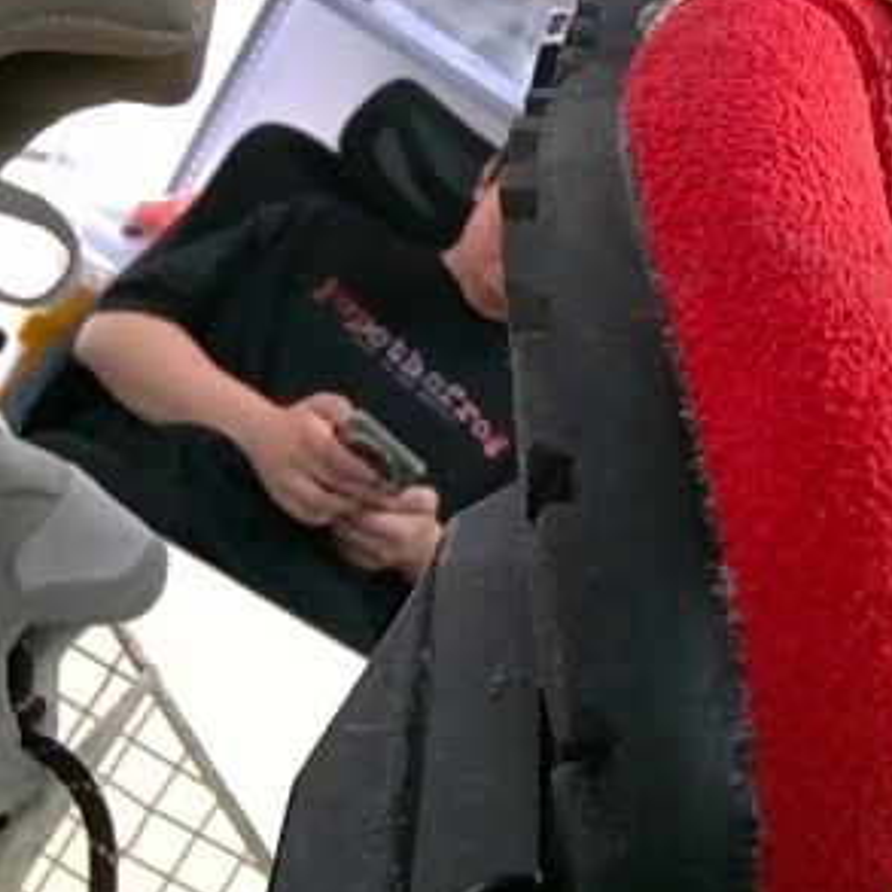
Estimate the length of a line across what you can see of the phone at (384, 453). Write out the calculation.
Physical size ≈ 7.6 cm
Edges: (348, 421), (417, 482)
Size in pixels = √((417 − 348)² + (482 − 421)²) = 92 px
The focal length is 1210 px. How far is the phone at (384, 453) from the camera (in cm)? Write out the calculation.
Distance = focal length × physical size / size in pixels = 1210 × 7.6 / 92 = 100.0 cm
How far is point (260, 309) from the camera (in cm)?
122.9
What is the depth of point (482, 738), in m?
0.066
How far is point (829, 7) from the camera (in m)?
0.082
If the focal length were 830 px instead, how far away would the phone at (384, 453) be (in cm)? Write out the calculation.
Distance = focal length × physical size / size in pixels = 830 × 7.6 / 92 = 68.6 cm
